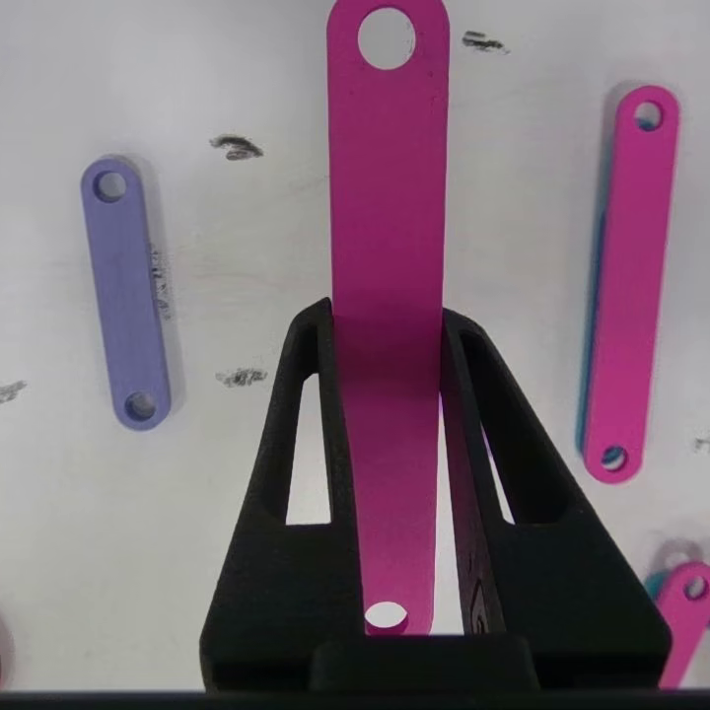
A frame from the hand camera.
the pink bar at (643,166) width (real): 21 mm
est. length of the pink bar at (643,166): 131 mm
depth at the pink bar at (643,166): 202 mm
